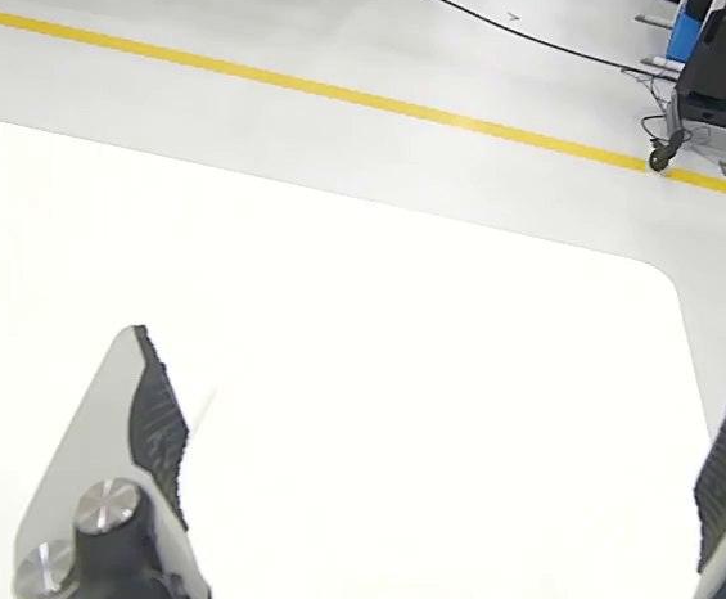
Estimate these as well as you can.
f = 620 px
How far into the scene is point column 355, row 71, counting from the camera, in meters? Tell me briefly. The depth of point column 355, row 71 is 2.245 meters.
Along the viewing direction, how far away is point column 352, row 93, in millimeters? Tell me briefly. Point column 352, row 93 appears at a camera distance of 2133 millimeters.
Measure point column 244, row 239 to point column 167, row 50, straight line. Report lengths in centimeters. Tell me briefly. A string stretched from point column 244, row 239 to point column 167, row 50 would measure 204.4 centimeters.
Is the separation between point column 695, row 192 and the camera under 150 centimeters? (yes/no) no
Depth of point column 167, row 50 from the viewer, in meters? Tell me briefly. From the lens, point column 167, row 50 is about 2.213 meters away.
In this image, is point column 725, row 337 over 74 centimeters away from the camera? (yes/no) yes
